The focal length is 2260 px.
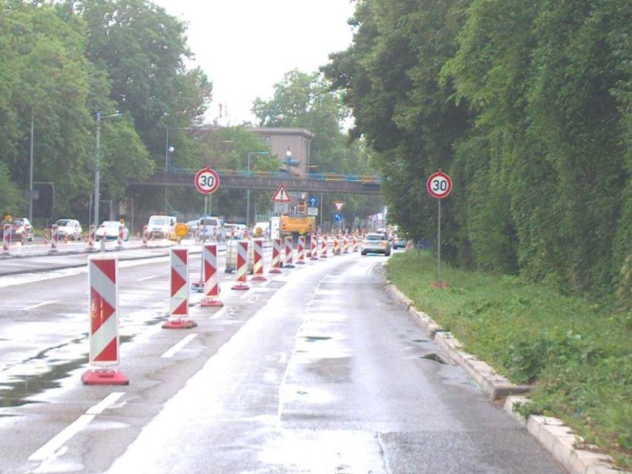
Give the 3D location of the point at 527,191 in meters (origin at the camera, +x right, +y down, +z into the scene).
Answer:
(5.57, -1.19, 59.36)

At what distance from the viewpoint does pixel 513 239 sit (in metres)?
57.3

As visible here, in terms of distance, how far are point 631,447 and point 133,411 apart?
5051 millimetres

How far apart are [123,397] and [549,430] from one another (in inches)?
183

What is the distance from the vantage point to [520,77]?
39675 millimetres

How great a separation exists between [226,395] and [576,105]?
1757 centimetres

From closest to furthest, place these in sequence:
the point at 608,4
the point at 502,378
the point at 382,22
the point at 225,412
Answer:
the point at 225,412, the point at 502,378, the point at 608,4, the point at 382,22

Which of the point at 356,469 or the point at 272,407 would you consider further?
the point at 272,407

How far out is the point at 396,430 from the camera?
17.5 metres

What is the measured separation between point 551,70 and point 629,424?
2304cm

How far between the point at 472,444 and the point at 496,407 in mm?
3631

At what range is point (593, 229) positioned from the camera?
40375 millimetres

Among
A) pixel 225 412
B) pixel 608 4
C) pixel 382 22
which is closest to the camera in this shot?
pixel 225 412

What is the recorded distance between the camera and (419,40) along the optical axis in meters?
74.8

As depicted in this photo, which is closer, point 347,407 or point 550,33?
point 347,407

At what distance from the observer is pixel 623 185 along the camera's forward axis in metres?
37.5

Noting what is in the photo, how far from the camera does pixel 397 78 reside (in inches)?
2987

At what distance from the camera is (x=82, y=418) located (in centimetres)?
1806

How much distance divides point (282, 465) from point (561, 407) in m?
3.33

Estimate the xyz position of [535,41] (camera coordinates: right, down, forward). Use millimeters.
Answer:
(3744, -3307, 38545)

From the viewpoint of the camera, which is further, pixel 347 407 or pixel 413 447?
pixel 347 407

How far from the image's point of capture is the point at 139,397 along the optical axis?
20501 mm

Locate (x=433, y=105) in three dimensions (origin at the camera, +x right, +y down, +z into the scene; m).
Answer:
(3.76, -4.20, 72.55)
